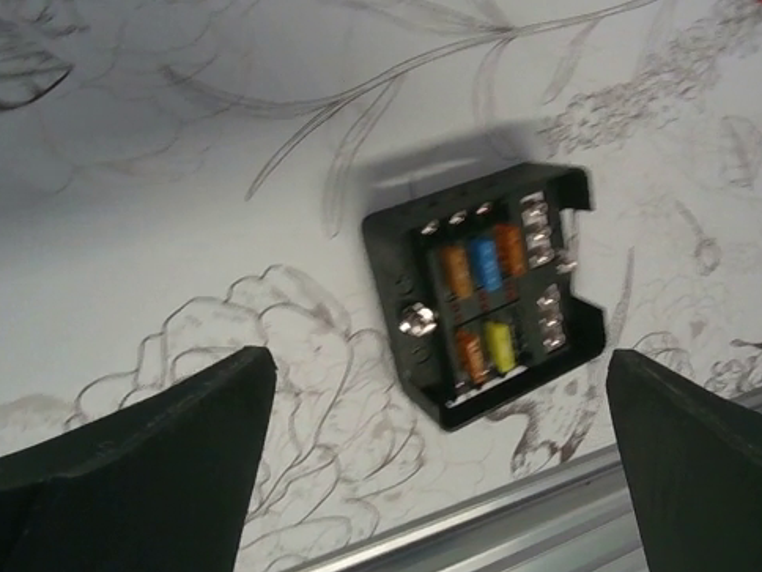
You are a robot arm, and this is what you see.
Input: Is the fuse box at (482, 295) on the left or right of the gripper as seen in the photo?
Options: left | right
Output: right
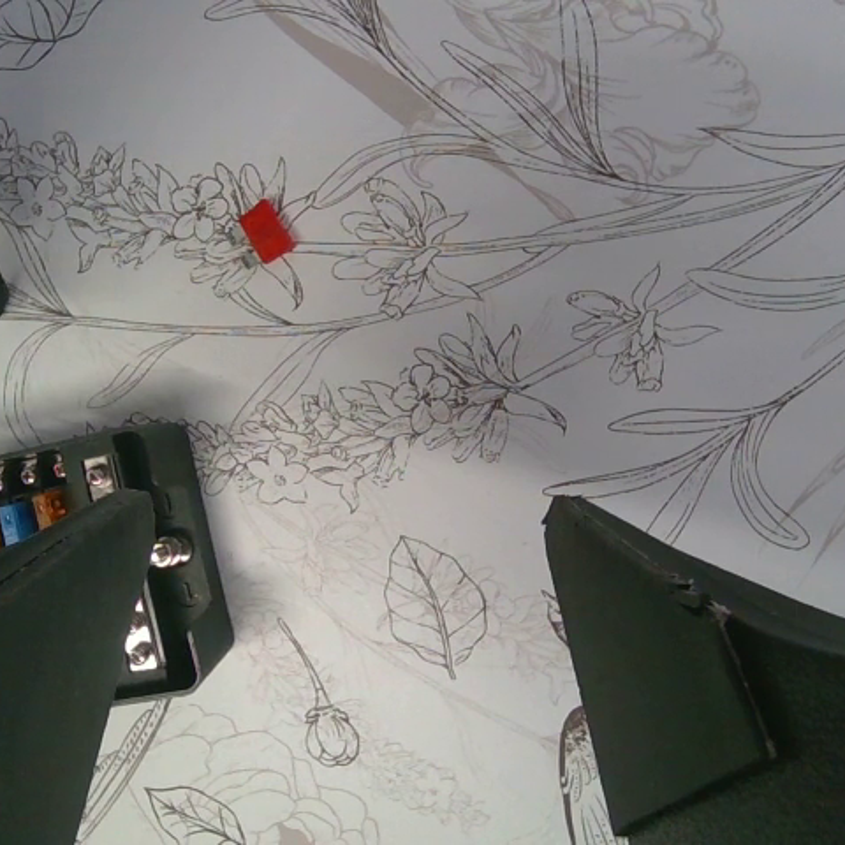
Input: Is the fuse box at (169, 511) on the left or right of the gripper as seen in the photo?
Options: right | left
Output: left
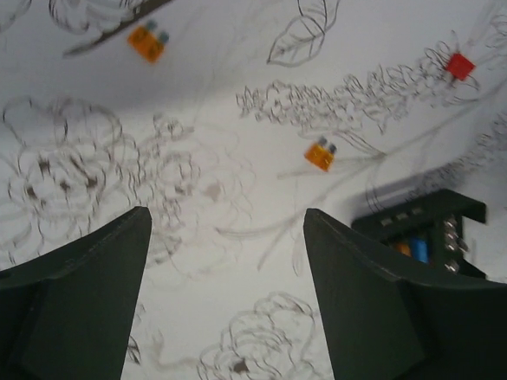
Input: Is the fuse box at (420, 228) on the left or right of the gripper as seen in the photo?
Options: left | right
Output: right
